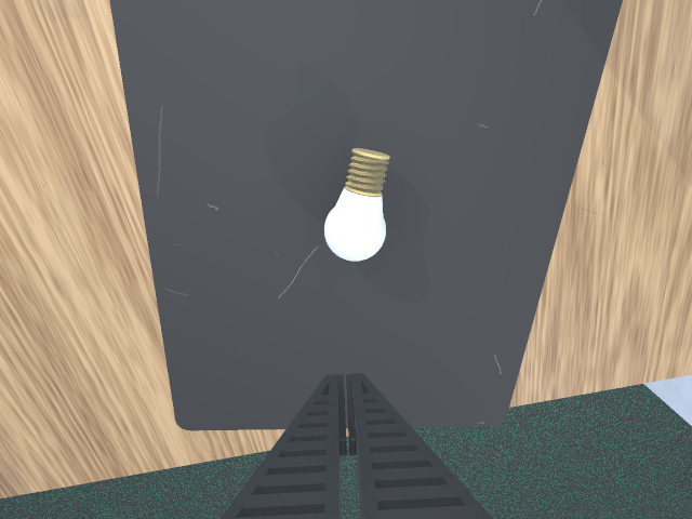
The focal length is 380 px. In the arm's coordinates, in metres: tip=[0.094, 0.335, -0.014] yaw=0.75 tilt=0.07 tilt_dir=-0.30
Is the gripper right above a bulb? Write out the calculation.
Bulb: pixel (359, 209)
Going straight down, the gripper lands at: (335, 281)
Offset right in the picture ≈ 0.011 m
Offset up in the picture ≈ 0.044 m
Picture right, in the arm's axes = (cos(yaw), sin(yaw)) = (cos(0.75), sin(0.75)) = (0.732, 0.682)
Picture up, in the arm's axes = (-sin(yaw), cos(yaw)) = (-0.682, 0.732)
Move = offset right × picture right + offset up × picture up = 0.011 × (0.732, 0.682) + 0.044 × (-0.682, 0.732) = (-0.022, 0.040) m
Target = tip + move = (0.094, 0.335) + (-0.022, 0.040) = (0.072, 0.375) m
Distance to move = √((-0.022)² + 0.040²) = 0.046 m
Lined up (within 0.02 m)? 0.046 ≥ 0.02, so no
